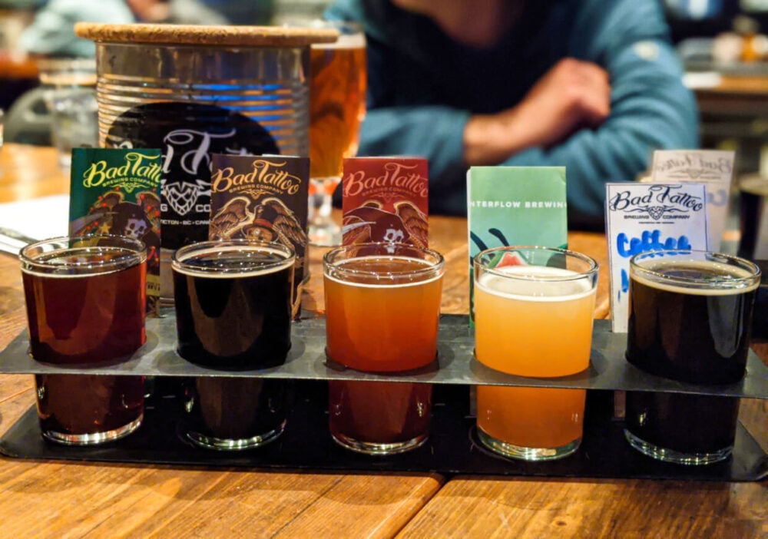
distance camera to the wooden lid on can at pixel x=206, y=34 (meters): 0.724
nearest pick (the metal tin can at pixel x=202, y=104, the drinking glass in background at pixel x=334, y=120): metal tin can
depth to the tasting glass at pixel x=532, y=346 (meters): 0.624
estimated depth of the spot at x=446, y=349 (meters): 0.662
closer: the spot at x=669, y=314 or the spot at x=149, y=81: spot at x=669, y=314
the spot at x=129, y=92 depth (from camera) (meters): 0.762
